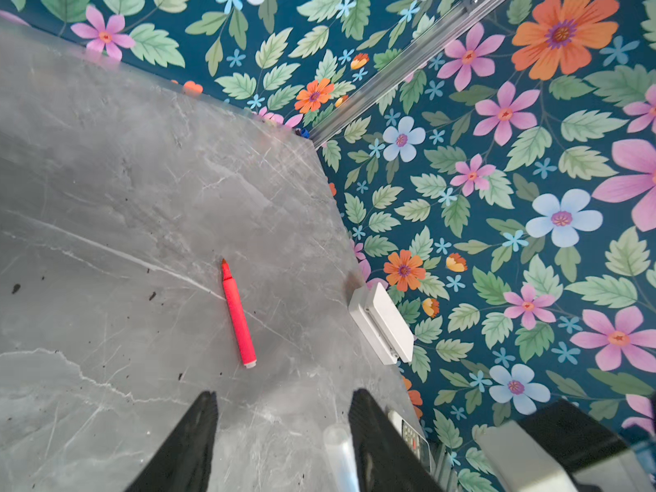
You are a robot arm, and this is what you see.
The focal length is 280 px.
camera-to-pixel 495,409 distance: 59.5 cm.
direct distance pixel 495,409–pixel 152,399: 63.2 cm.
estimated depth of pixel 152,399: 21.9 cm.
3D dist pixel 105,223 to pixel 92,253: 3.1 cm.
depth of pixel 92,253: 21.7 cm.
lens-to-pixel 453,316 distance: 61.7 cm.
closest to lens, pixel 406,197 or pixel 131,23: Pixel 131,23.
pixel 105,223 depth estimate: 23.4 cm.
